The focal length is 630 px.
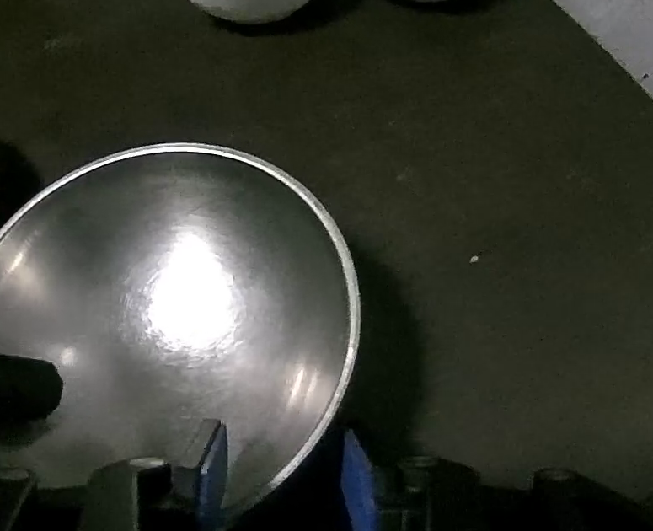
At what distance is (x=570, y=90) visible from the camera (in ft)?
0.914

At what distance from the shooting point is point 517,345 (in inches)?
8.54

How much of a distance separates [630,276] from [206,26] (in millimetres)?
249

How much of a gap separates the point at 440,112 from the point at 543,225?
7.2 cm

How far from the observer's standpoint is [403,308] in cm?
22.8

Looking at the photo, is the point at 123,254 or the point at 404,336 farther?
the point at 404,336

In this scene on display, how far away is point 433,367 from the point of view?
216 mm

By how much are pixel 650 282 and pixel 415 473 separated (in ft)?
0.563

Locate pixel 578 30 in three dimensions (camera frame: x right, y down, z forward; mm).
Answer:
(137, -126, 301)

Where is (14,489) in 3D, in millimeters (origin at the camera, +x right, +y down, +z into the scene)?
(-45, 33, 79)

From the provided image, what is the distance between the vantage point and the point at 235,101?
290mm

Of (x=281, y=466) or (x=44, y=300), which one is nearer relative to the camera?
(x=281, y=466)

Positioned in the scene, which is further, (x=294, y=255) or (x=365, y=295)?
(x=365, y=295)

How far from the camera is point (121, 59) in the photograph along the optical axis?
1.040 ft

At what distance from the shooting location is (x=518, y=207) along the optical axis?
0.247 metres

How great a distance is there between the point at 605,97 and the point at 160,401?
0.242 metres

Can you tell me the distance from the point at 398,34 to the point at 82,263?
0.203 metres

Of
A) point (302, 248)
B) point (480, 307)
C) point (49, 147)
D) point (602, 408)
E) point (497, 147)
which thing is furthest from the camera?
point (49, 147)

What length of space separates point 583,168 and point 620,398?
103 millimetres

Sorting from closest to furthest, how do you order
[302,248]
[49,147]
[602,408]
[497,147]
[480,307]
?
[302,248] → [602,408] → [480,307] → [497,147] → [49,147]

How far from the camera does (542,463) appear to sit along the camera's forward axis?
0.195 meters

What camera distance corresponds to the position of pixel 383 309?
0.229 m

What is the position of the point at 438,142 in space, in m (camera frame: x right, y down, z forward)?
(0.049, -0.054, 0.267)
